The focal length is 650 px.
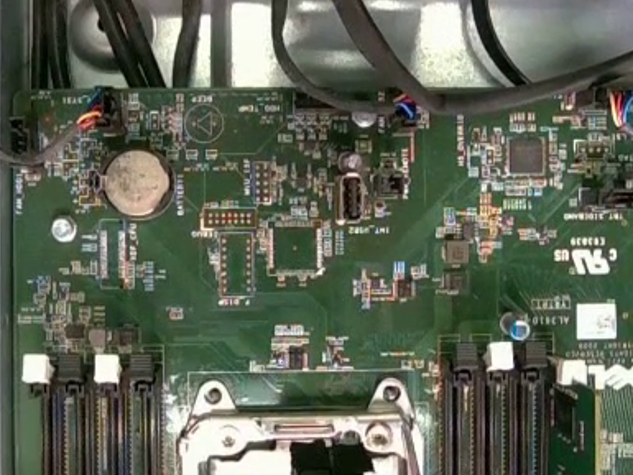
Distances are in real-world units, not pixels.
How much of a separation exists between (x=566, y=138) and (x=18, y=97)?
17.4cm

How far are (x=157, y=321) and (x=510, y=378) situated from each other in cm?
11.1

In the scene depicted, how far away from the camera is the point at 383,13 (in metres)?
0.220

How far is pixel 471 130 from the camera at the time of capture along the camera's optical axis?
20.9 centimetres

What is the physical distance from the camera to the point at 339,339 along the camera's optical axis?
0.207 m

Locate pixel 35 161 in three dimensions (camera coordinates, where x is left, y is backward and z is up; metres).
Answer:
(0.082, -0.185, 0.022)

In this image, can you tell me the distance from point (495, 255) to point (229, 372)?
92mm

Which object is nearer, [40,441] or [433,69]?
[40,441]

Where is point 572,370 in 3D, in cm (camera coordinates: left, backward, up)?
(-7.4, -19.1, -3.8)

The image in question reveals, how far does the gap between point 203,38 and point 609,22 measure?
0.459 feet

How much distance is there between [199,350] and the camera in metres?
0.204

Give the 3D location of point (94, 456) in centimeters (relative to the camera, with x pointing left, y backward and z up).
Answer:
(6.9, -19.9, -6.7)

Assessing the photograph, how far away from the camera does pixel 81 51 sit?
0.707ft

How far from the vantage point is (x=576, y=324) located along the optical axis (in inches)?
8.35

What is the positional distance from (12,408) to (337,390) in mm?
101

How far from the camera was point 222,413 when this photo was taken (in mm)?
202

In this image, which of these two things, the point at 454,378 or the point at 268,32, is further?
the point at 268,32

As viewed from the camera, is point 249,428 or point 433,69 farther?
point 433,69

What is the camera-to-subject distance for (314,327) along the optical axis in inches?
8.12

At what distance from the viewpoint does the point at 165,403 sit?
0.204 m

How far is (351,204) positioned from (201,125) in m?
0.053
